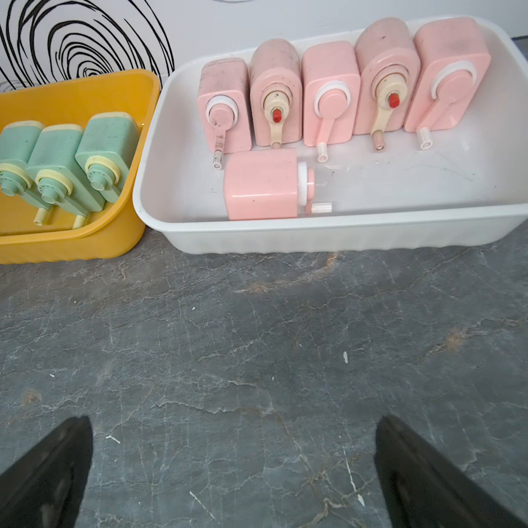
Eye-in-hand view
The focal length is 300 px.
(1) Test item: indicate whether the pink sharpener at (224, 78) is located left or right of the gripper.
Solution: left
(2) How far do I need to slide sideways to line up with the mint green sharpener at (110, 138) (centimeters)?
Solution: 13.2 centimeters left
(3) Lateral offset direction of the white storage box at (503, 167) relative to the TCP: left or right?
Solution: right
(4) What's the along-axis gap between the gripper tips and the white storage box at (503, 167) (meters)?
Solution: 0.222 meters
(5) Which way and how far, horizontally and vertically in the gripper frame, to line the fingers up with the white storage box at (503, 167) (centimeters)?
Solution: 25.1 centimeters right, 3.9 centimeters up
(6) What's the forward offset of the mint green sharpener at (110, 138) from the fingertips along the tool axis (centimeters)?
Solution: 27.1 centimeters
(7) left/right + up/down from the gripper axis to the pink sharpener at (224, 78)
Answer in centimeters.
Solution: 1.1 centimeters left, 11.2 centimeters up
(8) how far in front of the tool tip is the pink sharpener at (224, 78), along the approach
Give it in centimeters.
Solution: 30.9 centimeters
